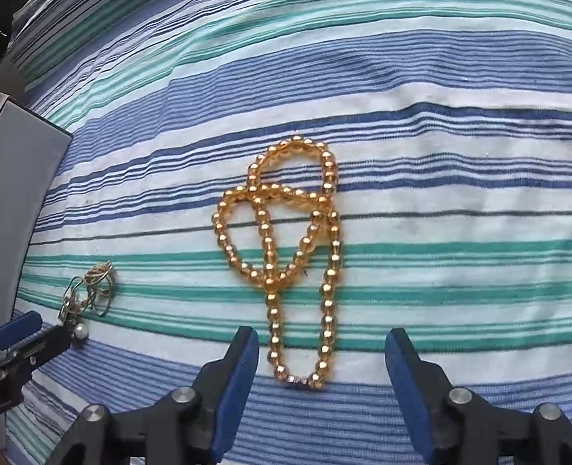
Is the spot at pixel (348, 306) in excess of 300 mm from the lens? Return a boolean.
false

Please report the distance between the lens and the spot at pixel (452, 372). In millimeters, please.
105 mm

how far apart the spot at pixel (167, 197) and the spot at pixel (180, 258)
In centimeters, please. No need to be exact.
4 cm

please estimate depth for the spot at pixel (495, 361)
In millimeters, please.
99 mm

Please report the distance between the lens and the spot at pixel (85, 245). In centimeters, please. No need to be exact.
21 cm

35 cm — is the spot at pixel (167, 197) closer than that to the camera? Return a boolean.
true

